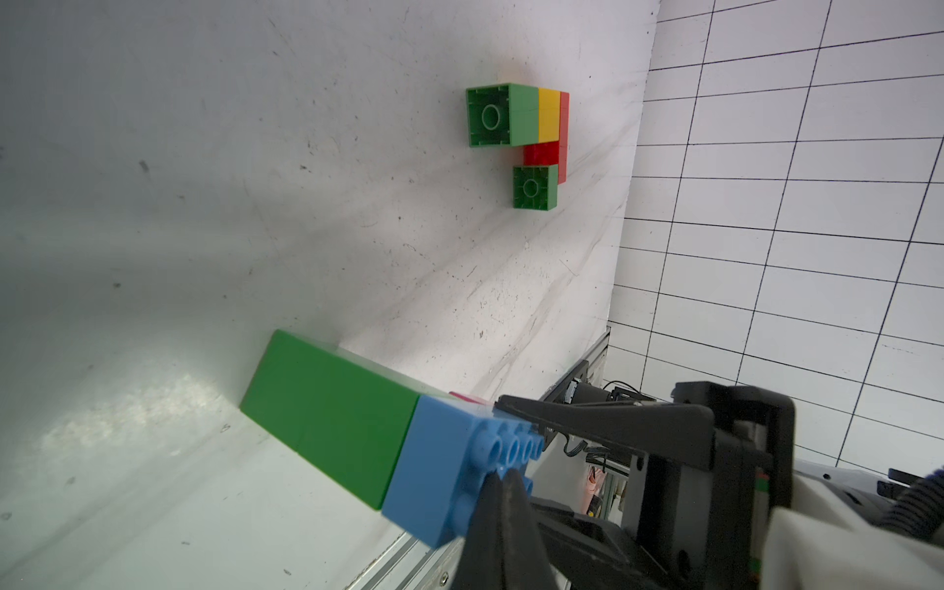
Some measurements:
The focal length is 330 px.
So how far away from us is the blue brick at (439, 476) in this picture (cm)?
8.7
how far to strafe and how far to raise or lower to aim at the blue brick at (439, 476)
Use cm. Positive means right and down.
(-1.3, -0.9)
